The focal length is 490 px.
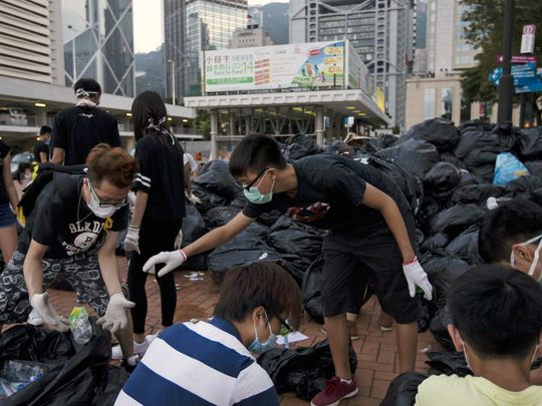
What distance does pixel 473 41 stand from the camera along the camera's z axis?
823 inches

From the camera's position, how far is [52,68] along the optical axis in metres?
73.3

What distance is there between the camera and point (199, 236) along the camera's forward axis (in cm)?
496

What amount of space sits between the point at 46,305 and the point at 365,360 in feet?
6.22

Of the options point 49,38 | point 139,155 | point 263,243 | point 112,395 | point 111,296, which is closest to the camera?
point 112,395

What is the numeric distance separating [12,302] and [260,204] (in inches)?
53.2

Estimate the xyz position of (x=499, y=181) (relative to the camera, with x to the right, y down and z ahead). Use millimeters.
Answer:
(2602, -241, 5618)

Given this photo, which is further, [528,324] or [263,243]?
[263,243]

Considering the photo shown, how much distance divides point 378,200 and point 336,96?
40922 mm

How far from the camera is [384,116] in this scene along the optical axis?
75.7m

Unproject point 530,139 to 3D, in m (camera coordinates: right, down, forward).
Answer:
(3.34, -0.81, 6.35)

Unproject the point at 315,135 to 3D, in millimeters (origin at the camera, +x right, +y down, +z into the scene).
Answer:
(4152, -6277, 45524)

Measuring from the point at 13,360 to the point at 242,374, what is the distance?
1587 mm

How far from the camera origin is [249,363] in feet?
4.20

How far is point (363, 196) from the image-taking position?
214 centimetres

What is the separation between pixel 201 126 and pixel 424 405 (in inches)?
2606

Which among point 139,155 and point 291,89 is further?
point 291,89

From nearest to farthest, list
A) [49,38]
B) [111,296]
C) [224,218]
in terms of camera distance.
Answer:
[111,296] < [224,218] < [49,38]

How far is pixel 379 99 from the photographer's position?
80.1 m

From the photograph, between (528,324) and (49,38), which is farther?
(49,38)

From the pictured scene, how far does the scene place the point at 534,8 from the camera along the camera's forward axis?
13.2m

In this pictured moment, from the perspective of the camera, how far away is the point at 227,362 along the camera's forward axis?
4.09 ft

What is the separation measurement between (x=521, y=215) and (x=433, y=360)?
1213 millimetres
